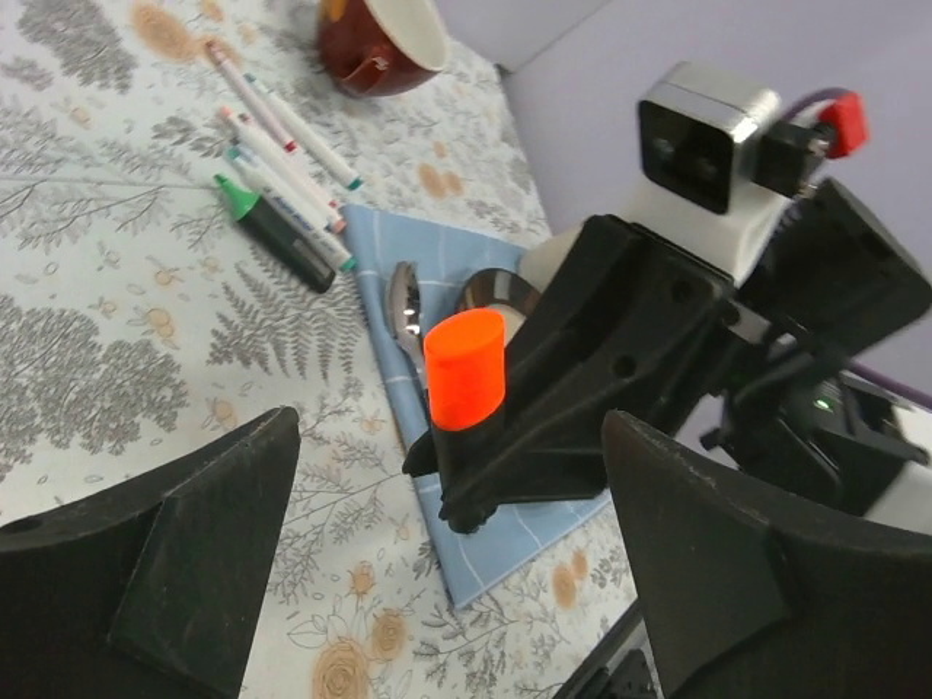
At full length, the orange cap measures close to 3.7 cm.
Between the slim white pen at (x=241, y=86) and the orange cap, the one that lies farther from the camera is the slim white pen.
